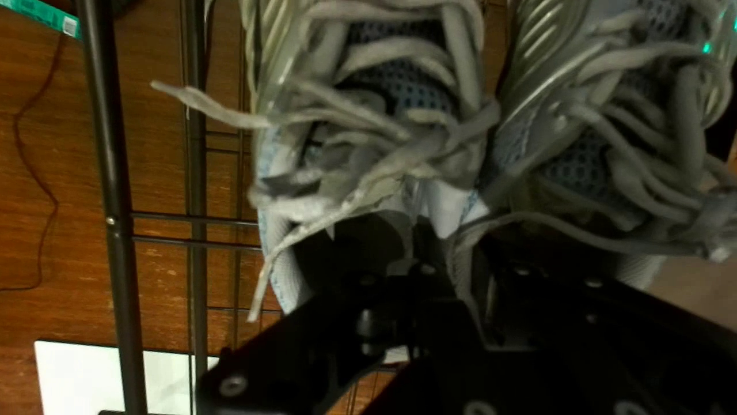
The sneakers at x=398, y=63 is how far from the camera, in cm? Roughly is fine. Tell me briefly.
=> That's 13 centimeters.
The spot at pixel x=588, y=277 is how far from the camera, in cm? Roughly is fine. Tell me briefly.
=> That's 12 centimeters.
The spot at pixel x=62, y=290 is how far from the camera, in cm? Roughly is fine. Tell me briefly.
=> That's 62 centimeters.
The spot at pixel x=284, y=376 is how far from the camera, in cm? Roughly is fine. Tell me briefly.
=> That's 9 centimeters.
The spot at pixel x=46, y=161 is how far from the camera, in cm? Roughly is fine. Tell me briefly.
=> That's 54 centimeters.
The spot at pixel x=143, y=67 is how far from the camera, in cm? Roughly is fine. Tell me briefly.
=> That's 50 centimeters.
